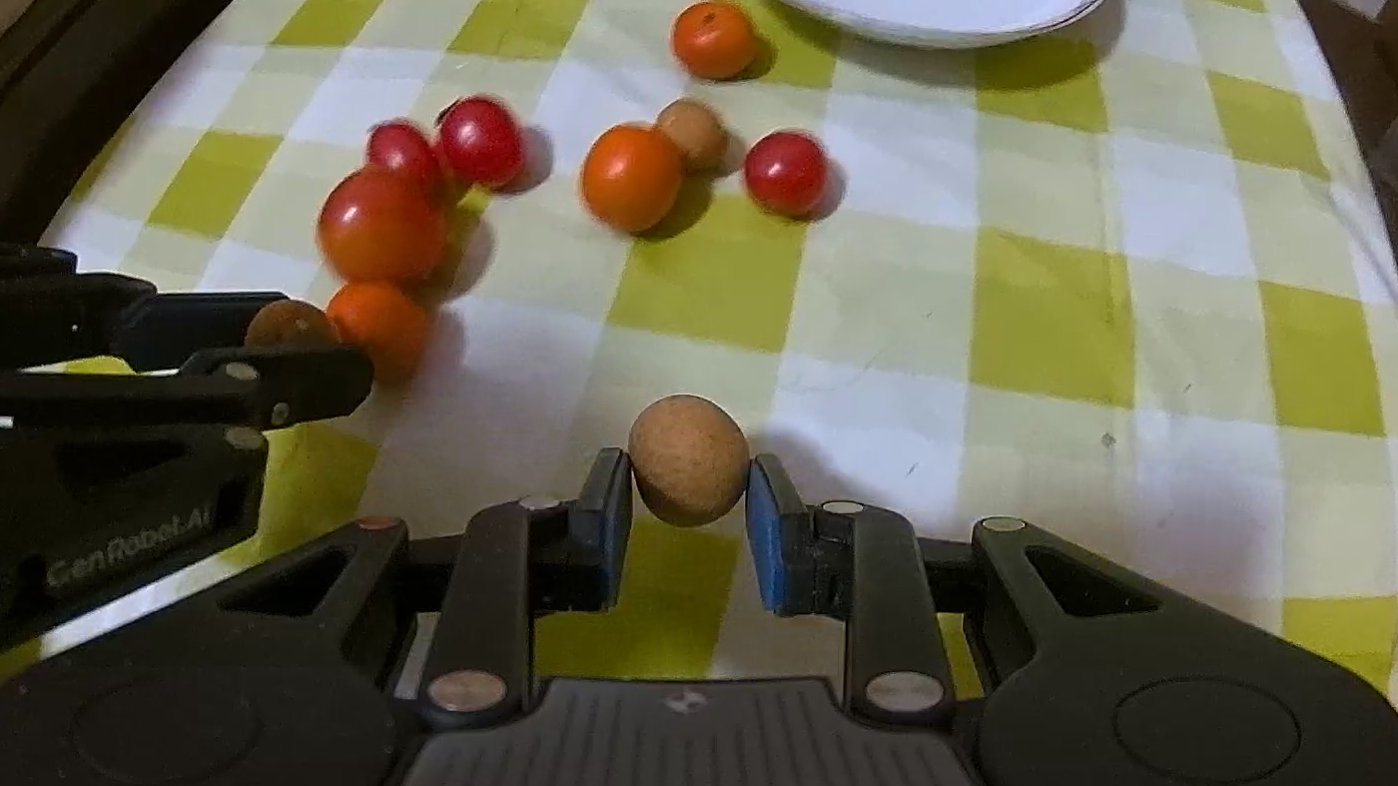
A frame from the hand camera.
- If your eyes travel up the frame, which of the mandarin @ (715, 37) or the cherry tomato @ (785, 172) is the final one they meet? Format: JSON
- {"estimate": "the mandarin"}
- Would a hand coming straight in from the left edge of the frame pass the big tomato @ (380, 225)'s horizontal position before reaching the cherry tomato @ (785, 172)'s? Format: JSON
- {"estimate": "yes"}
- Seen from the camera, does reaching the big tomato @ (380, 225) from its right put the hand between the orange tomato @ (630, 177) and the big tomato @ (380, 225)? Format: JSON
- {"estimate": "yes"}
